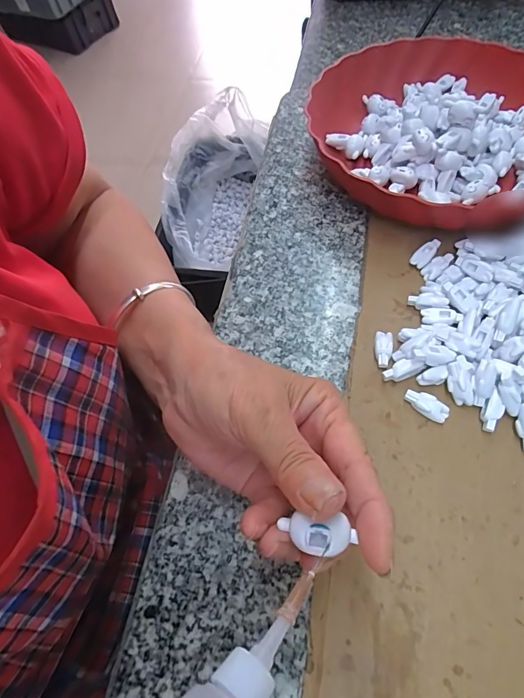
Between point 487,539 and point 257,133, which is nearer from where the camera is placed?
point 487,539

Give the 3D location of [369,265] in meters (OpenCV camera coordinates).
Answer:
(0.090, -0.069, 0.316)

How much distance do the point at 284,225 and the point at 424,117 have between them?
6.37 inches

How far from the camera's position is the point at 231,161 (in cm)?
121.5

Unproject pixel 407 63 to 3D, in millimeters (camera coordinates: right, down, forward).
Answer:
(150, -292, 387)

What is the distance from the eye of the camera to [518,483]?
0.739ft

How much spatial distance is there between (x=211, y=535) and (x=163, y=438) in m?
0.11

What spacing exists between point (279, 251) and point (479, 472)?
8.68 inches

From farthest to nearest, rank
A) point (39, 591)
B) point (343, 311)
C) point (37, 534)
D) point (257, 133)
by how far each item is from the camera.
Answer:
point (257, 133), point (343, 311), point (39, 591), point (37, 534)

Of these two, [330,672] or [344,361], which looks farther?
[344,361]

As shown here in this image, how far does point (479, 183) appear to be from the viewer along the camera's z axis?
1.038 ft

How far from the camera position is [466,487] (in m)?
0.23

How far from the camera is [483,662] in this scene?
19.2 cm

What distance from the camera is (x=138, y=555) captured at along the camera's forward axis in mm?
263

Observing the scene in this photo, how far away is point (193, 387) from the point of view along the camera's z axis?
18.9 cm

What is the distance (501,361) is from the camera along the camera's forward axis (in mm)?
242

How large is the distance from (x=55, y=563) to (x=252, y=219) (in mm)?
283

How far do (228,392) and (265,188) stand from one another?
25.6cm

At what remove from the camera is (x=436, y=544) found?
217 millimetres

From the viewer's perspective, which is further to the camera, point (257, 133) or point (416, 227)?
point (257, 133)

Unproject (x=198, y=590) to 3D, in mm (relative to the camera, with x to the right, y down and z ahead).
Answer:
(-33, 132, 225)

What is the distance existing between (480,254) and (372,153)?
0.475 ft

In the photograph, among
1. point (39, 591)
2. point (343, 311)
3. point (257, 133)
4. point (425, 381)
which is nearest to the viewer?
point (39, 591)
